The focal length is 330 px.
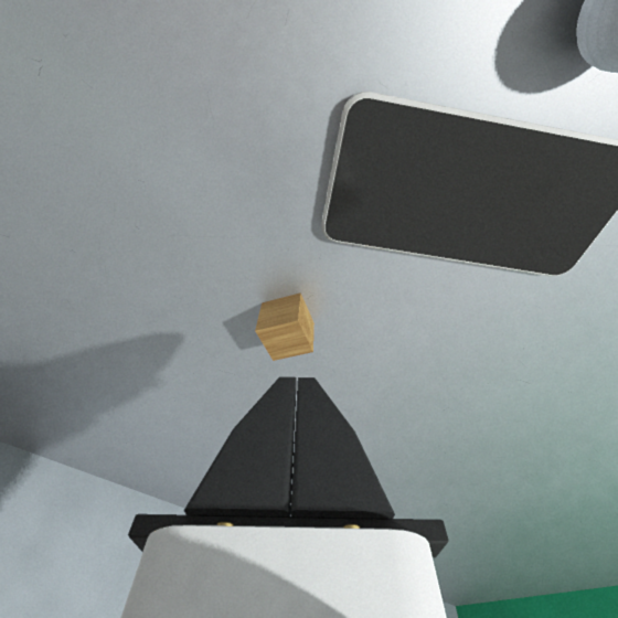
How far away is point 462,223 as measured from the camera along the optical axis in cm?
18.2

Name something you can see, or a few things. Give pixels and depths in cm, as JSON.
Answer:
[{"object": "phone", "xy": [468, 185], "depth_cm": 16.9}, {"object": "block", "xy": [286, 327], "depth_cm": 20.7}]

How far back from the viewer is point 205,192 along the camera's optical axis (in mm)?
185

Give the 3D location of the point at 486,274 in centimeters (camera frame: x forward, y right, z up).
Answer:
(21.2, 11.4, 2.2)

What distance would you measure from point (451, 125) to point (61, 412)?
0.408 metres

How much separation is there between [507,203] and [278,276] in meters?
0.137

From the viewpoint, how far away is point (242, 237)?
0.661 feet

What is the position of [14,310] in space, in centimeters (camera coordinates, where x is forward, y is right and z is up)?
(24.6, -22.1, -0.1)

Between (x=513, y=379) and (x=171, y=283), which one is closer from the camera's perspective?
(x=171, y=283)

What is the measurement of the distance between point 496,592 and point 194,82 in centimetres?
101.1

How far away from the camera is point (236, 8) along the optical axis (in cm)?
13.6

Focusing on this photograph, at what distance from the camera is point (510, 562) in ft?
1.887

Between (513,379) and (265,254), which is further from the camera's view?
(513,379)

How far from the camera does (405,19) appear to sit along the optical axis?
0.136 meters

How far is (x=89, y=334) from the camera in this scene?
0.850ft

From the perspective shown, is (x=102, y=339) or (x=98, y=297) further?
(x=102, y=339)

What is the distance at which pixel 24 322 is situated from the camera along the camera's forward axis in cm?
25.3

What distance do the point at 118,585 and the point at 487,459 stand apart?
0.442 metres
